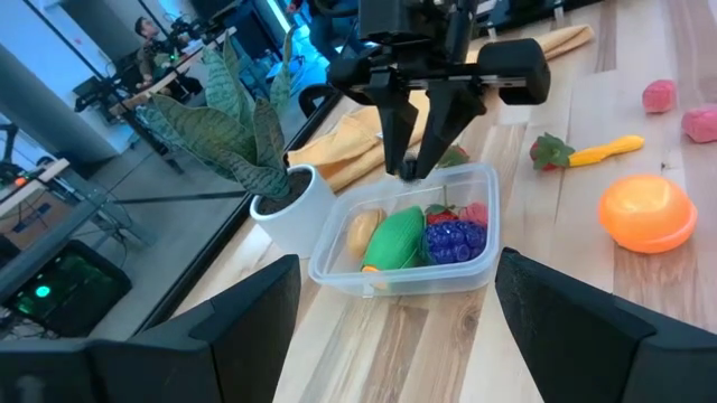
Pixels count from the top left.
Prompt: Nudging the small pink wrinkled ball located at [661, 91] so it sits nearer the image's vertical centre line means moving it which way, left or right?
Response: left

Prompt: If this photo were flipped vertically, would the small pink wrinkled ball located at [661, 91] appear on the left or right side of the gripper?
Response: right

